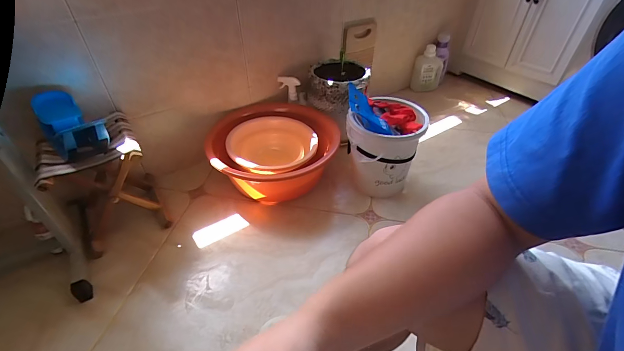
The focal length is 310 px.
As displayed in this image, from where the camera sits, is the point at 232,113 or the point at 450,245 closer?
the point at 450,245

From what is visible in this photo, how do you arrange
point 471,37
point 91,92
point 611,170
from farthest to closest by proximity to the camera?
point 471,37, point 91,92, point 611,170

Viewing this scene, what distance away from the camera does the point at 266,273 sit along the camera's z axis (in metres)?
0.864

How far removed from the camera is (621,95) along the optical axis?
200mm

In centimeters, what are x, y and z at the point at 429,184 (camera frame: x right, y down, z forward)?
(43.4, 3.2, 114.4)

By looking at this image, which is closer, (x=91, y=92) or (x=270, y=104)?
(x=91, y=92)

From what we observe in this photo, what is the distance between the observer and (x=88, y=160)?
82.9 cm

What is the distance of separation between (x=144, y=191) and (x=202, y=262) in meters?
0.364

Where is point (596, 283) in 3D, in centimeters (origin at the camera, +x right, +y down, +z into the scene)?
(31.6, 12.0, 34.3)

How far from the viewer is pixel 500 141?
0.308 m

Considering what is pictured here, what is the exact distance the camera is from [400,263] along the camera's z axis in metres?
0.261

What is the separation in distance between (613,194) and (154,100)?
1121 millimetres

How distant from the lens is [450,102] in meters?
1.591

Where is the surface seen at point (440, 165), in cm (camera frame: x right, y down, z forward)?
(50.9, -4.0, 122.5)

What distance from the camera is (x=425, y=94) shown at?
1.618 meters

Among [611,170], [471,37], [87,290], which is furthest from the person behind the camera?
[471,37]

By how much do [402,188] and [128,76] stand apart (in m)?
0.973

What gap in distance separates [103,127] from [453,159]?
119.2 centimetres

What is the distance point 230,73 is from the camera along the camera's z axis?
1111mm

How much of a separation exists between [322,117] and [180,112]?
513 millimetres

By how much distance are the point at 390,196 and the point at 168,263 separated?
2.441 ft

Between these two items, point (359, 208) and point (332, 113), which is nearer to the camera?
point (359, 208)

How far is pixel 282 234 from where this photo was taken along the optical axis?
969 millimetres
